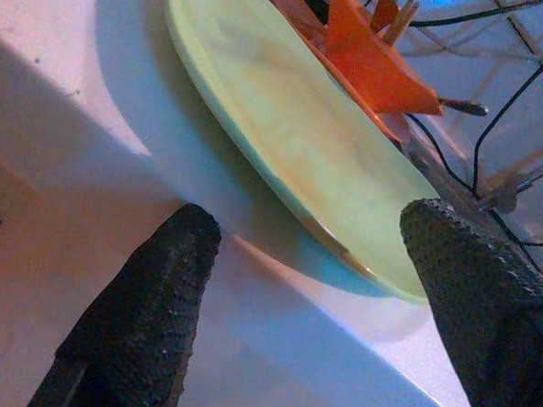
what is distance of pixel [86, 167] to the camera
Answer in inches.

Looks like 4 in.

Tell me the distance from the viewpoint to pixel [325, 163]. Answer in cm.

The depth is 18 cm.

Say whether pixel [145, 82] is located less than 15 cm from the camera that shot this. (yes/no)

yes

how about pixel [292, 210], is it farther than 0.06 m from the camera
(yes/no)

yes

